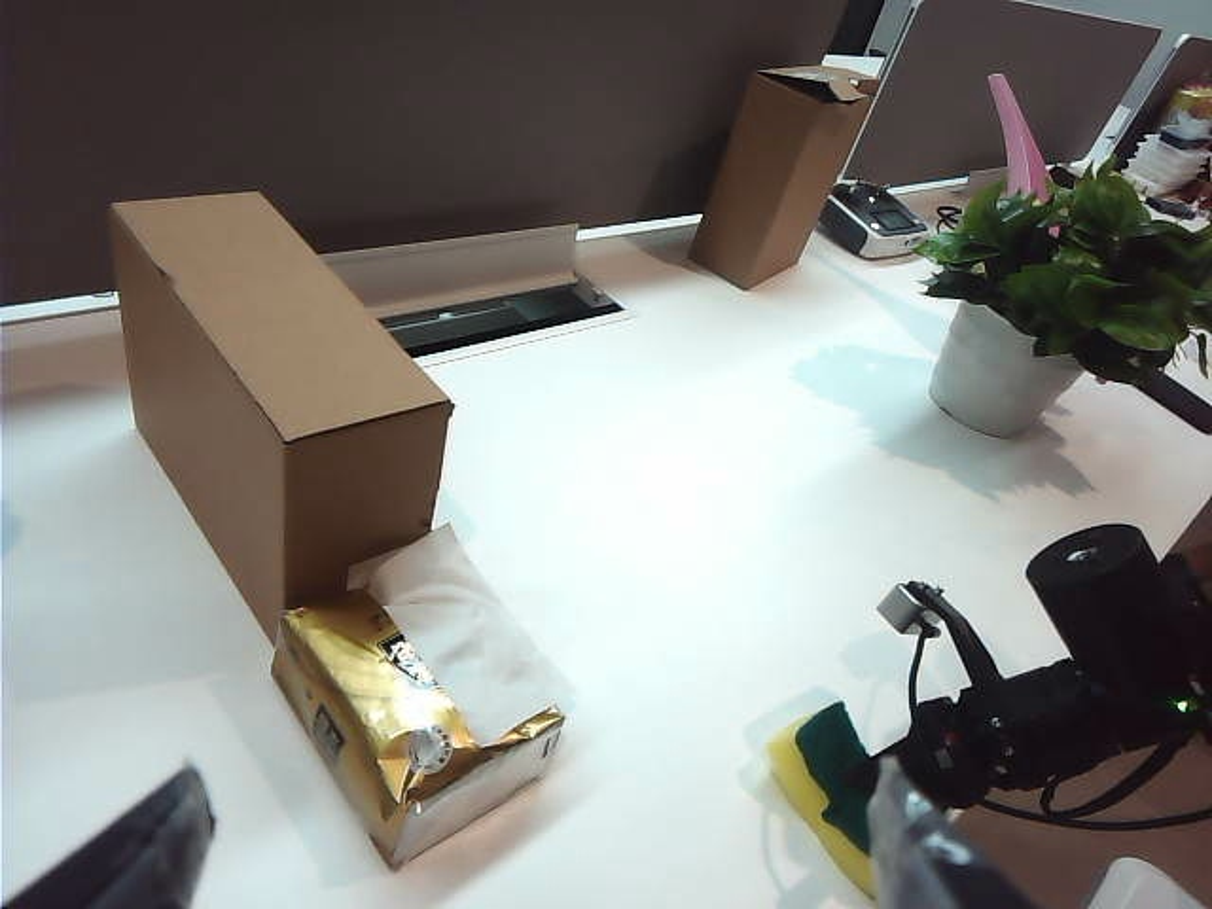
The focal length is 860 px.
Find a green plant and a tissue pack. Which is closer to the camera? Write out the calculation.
Green plant: at (1105, 283), depth ≈ 80.4 cm
Tissue pack: at (389, 730), depth ≈ 42.7 cm
Compare the depths: 42.7 < 80.4
Closer to the camera: tissue pack
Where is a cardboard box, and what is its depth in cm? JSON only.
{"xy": [802, 114], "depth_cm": 97.0}
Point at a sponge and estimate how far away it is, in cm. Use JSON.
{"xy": [819, 758], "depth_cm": 52.4}
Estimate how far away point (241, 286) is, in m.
0.480
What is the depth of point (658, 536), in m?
0.685
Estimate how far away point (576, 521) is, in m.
0.672
